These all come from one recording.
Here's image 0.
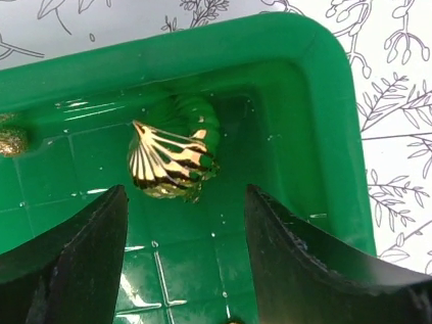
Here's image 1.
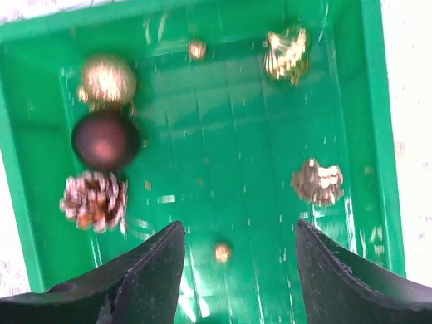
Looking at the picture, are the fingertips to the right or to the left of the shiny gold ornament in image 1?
left
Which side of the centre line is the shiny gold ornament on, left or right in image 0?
left
